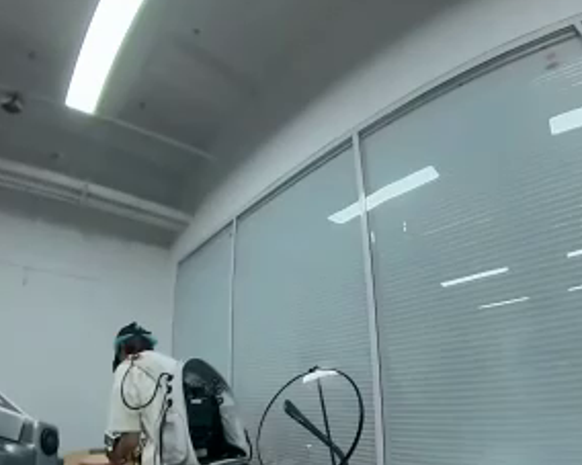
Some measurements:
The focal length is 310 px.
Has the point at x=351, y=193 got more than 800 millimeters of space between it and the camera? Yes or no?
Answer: yes
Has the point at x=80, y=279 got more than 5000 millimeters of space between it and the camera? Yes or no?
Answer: no
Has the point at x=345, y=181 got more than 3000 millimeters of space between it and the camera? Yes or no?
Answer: no
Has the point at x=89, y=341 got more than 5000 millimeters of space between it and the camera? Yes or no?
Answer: no
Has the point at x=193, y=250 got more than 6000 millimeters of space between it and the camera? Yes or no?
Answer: no
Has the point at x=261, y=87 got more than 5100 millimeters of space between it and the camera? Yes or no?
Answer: no
